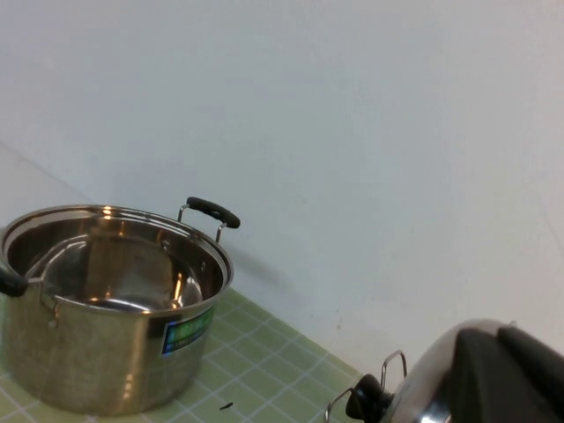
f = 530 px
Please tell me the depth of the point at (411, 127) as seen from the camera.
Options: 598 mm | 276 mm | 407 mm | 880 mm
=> 598 mm
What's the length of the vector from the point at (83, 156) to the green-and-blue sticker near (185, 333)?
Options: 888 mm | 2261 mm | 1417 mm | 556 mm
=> 556 mm
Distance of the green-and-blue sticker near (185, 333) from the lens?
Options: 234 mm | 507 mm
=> 507 mm
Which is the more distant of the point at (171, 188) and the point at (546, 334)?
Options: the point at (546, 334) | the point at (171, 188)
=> the point at (171, 188)
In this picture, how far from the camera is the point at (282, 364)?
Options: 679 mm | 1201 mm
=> 679 mm
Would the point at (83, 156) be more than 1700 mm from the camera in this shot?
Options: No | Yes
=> No
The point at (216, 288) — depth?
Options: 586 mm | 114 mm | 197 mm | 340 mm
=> 586 mm
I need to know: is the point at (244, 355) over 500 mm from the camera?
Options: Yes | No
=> Yes
